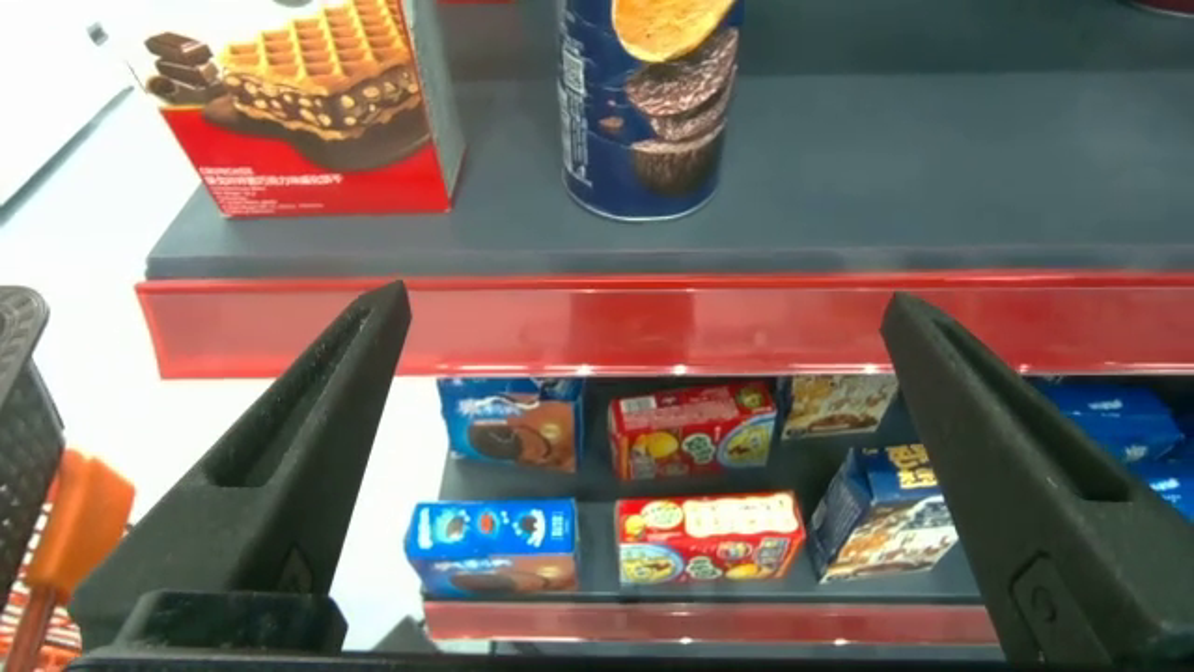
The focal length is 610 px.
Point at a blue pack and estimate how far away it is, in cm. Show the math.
Pixel: (512, 417)
Endpoints: (448, 425), (581, 425)
Span in pixels = 581 - 448 = 133 px
Real span ~ 12.6 cm
Distance from the camera = focal length * real span / span in pixels = 610 * 12.6 / 133 = 57.8 cm
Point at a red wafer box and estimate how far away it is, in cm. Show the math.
Pixel: (728, 538)
Endpoints: (620, 543), (805, 533)
Span in pixels = sqrt((805 - 620)**2 + (543 - 533)**2) = 185 px
Real span ~ 14.4 cm
Distance from the camera = focal length * real span / span in pixels = 610 * 14.4 / 185 = 47.5 cm
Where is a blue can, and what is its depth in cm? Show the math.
Pixel: (644, 111)
Endpoints: (560, 110), (728, 110)
Span in pixels = 728 - 560 = 168 px
Real span ~ 5.9 cm
Distance from the camera = focal length * real span / span in pixels = 610 * 5.9 / 168 = 21.4 cm
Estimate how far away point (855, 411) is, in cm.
57.2
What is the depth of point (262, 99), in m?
0.210
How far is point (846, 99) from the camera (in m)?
0.287
